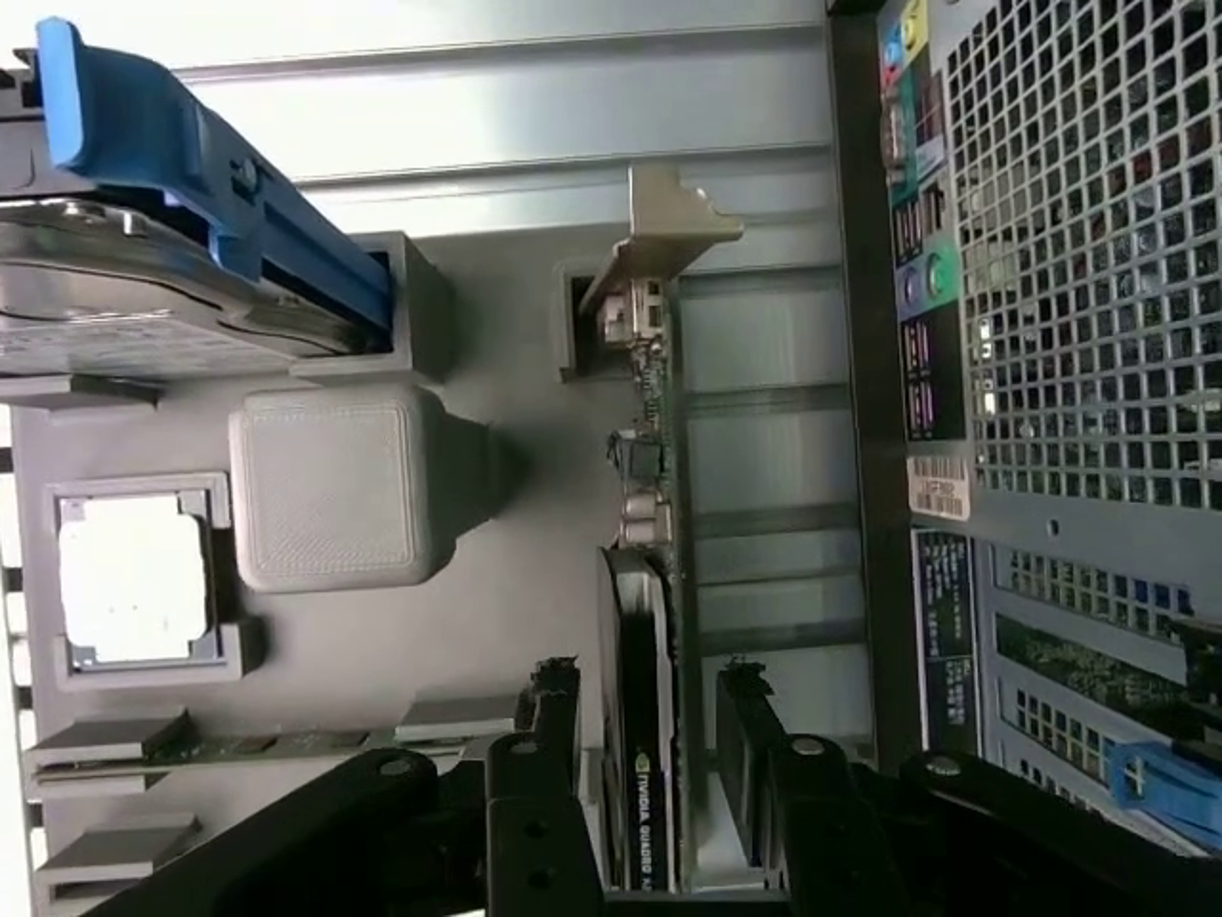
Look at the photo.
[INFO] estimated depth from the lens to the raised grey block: 103 millimeters
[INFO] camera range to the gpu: 171 millimeters
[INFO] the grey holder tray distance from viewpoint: 244 millimeters
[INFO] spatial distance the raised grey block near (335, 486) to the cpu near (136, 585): 166 millimeters
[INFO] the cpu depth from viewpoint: 226 millimeters
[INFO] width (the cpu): 44 millimeters
